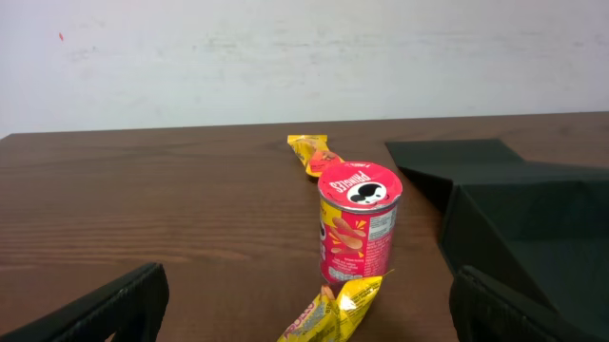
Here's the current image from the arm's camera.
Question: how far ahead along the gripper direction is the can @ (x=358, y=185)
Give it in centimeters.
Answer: About 15.1 cm.

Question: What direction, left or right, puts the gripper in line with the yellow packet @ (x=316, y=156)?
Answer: Right.

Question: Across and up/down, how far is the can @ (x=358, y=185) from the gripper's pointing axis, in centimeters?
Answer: Right: 4.2 cm and down: 5.0 cm.

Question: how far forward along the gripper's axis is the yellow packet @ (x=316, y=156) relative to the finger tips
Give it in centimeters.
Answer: About 33.4 cm.

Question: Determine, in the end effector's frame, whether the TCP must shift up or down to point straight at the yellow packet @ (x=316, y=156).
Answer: Down.

